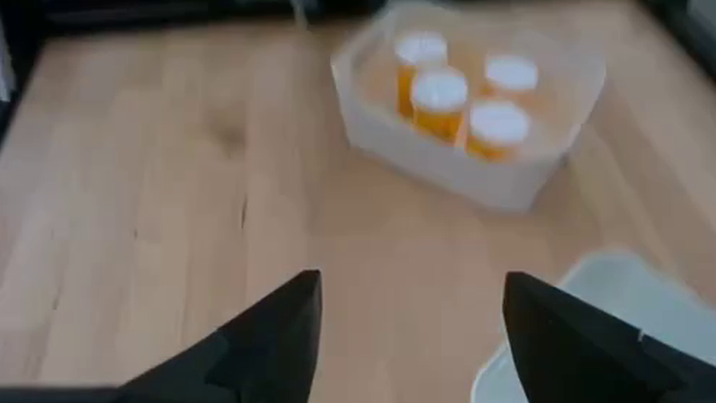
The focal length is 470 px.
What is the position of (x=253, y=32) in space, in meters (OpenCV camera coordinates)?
(-0.126, -0.204, 0.582)

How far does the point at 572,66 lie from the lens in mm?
440

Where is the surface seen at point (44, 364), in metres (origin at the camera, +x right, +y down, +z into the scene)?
(-0.217, 0.113, 0.324)

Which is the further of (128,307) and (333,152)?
(333,152)

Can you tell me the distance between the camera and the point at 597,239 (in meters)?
0.380

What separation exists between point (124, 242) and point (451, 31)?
352 mm

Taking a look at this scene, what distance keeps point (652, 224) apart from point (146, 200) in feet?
1.424

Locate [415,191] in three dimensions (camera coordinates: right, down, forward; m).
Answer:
(0.051, -0.009, 0.416)

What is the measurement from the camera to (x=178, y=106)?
0.496 metres

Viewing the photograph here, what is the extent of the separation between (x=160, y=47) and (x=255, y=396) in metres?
0.582

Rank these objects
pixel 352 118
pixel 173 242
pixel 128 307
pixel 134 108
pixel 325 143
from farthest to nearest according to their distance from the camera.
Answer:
pixel 134 108 → pixel 325 143 → pixel 352 118 → pixel 173 242 → pixel 128 307

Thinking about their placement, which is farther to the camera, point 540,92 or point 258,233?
point 540,92

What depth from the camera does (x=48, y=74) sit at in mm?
537

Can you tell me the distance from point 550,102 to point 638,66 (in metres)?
0.191

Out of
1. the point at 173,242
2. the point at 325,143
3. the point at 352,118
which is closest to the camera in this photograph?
the point at 173,242

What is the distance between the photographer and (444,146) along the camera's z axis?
0.375m

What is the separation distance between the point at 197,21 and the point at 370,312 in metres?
0.447

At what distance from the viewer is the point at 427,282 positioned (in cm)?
35.8

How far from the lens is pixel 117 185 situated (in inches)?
16.85

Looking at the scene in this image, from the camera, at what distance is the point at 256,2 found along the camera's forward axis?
59.1 cm

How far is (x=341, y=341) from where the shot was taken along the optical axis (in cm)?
33.0

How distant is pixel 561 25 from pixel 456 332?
43.8 centimetres

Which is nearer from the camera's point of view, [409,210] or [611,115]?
[409,210]
